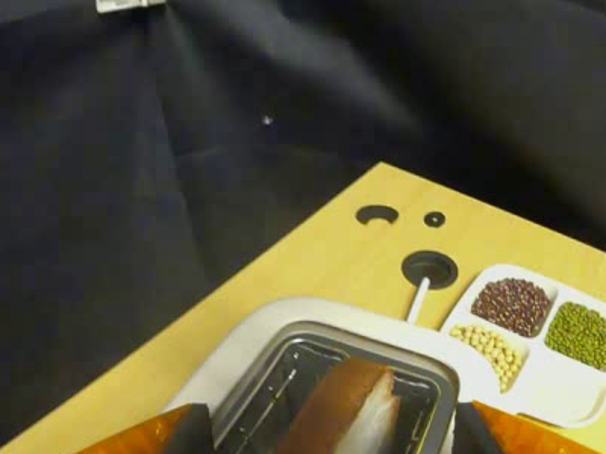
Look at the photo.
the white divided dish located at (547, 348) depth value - 13.9 inches.
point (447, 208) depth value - 20.9 inches.
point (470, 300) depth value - 16.0 inches.
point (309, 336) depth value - 8.3 inches.
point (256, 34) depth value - 23.9 inches.
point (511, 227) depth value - 19.7 inches.
